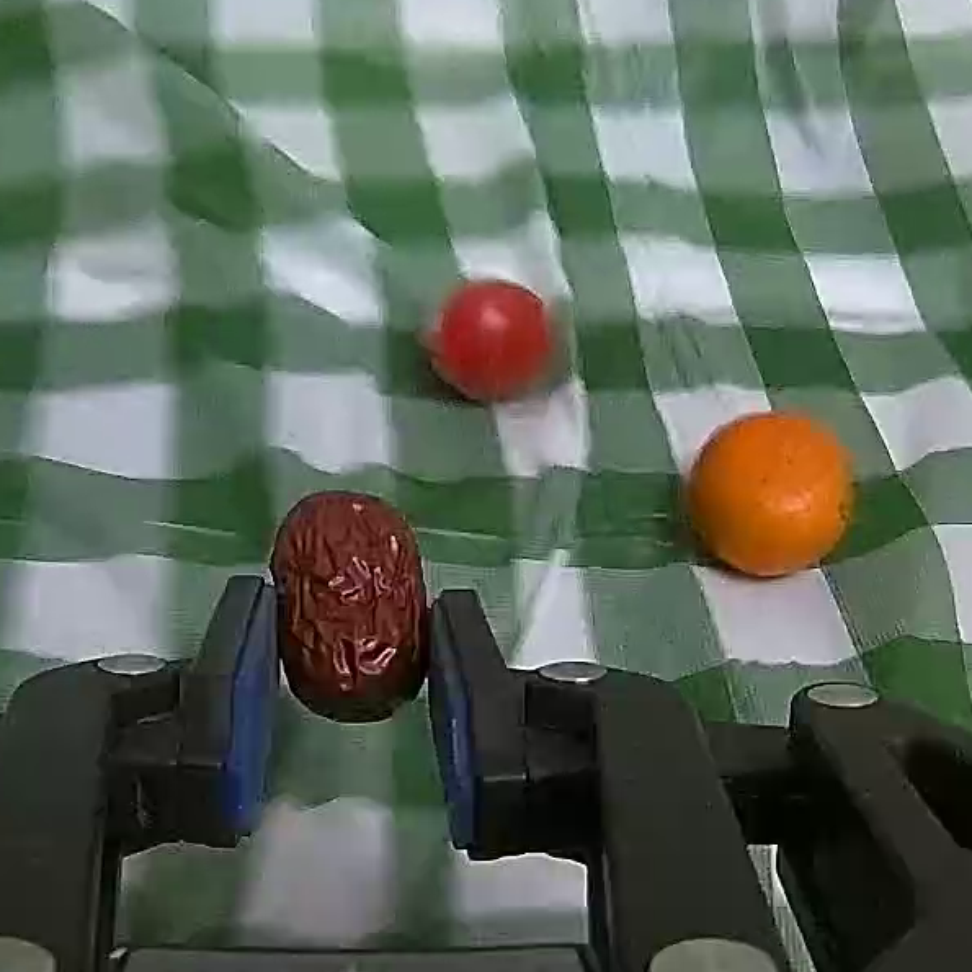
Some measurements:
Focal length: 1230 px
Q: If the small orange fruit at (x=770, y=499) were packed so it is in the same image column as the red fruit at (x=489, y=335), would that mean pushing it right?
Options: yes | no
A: no
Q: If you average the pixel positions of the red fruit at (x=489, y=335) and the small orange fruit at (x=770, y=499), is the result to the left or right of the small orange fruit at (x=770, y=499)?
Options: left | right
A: left
